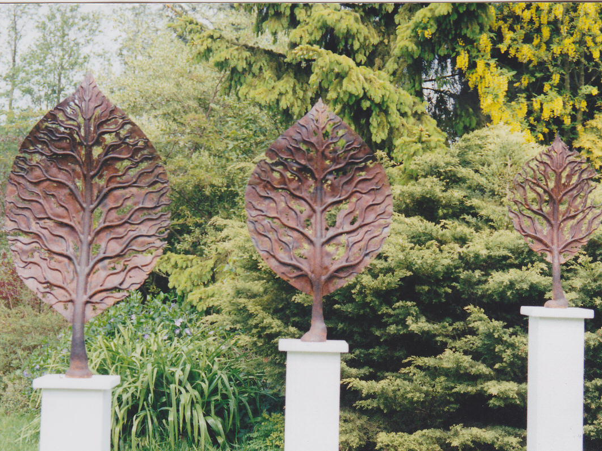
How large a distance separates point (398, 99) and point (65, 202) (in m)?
3.38

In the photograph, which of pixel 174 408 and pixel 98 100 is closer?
pixel 98 100

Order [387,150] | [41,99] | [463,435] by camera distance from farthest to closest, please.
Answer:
1. [41,99]
2. [387,150]
3. [463,435]

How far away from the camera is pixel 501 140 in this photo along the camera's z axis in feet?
13.5

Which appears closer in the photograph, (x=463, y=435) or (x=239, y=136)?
(x=463, y=435)

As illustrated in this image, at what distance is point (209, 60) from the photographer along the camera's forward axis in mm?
6330

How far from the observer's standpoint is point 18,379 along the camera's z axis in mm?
4625

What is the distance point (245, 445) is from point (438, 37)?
13.6 ft

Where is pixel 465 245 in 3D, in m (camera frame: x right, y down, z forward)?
(1.14, 0.14, 3.62)

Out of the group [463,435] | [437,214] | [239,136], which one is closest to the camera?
[463,435]

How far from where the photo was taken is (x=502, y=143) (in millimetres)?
4111

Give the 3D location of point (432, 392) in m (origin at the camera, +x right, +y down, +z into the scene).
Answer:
(0.87, 1.11, 3.44)

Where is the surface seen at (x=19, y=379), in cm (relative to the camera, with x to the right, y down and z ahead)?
(-254, 139, 463)

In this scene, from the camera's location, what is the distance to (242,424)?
395cm

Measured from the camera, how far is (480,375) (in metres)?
3.56

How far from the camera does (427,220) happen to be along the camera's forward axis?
13.3 feet

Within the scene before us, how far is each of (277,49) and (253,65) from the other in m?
1.59

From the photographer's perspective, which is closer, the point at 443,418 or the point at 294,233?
the point at 294,233

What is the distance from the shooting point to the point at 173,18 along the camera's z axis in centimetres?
1102

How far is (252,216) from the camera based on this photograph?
2.56m

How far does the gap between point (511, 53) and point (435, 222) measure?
2773mm

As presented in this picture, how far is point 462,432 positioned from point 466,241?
4.28 feet

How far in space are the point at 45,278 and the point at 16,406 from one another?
114 inches
